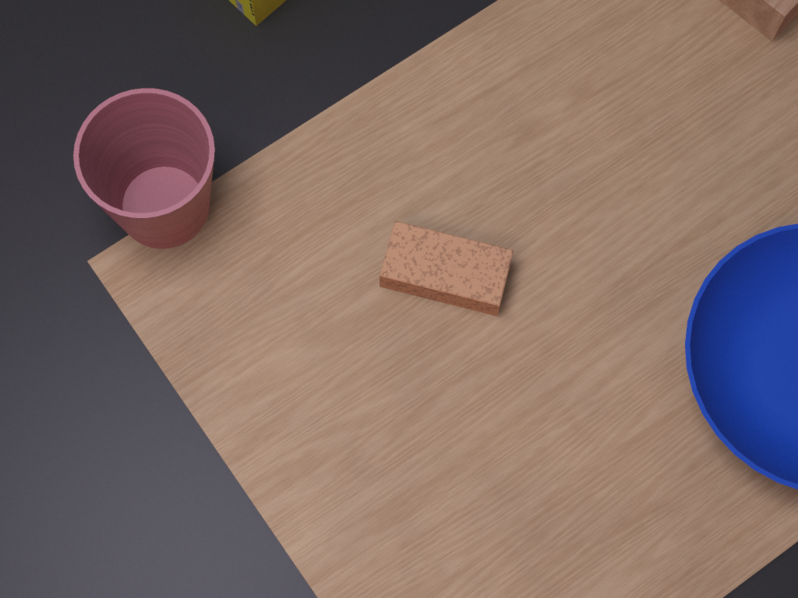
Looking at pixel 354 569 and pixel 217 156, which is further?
pixel 217 156

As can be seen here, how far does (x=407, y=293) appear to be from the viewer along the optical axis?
36.85 inches

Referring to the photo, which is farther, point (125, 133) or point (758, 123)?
point (758, 123)

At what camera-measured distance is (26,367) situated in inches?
36.28

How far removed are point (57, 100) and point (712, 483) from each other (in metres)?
0.472

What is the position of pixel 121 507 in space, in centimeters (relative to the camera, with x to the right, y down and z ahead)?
(-16.3, 12.2, 89.7)

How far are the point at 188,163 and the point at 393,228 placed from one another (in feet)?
0.438

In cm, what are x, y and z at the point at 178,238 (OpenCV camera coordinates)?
(-13.3, -3.7, 92.6)

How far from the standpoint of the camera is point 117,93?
0.977m

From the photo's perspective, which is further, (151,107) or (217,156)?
(217,156)

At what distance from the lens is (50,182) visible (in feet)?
3.143

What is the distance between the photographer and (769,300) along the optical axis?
932 millimetres

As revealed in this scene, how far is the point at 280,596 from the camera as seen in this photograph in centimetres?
88.3

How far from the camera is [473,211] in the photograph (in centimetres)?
95.4

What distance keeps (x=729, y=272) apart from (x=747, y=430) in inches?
3.72

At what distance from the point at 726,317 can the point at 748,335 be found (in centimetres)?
1.9

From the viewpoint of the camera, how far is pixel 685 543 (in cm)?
89.3
